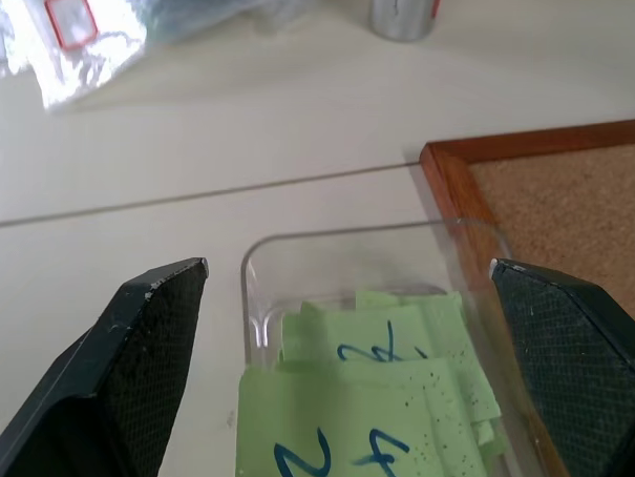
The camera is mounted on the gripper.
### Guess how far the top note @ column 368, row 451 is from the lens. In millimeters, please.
138

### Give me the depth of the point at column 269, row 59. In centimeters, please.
31.0

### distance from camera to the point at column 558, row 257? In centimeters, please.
19.9

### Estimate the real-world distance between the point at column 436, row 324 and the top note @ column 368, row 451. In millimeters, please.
57

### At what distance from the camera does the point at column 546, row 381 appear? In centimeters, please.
8.3

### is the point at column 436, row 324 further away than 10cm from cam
yes

